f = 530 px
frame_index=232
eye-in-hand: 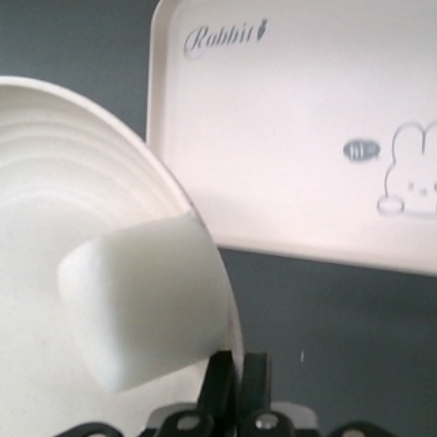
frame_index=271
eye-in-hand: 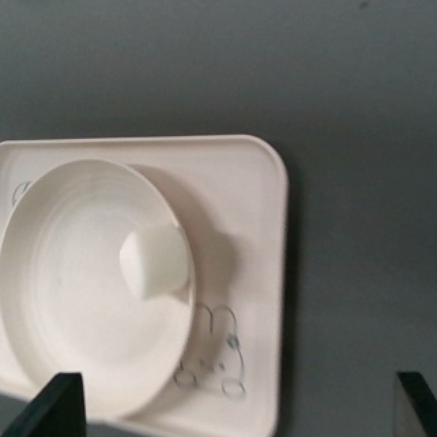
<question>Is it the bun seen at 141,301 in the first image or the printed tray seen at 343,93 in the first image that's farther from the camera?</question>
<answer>The printed tray</answer>
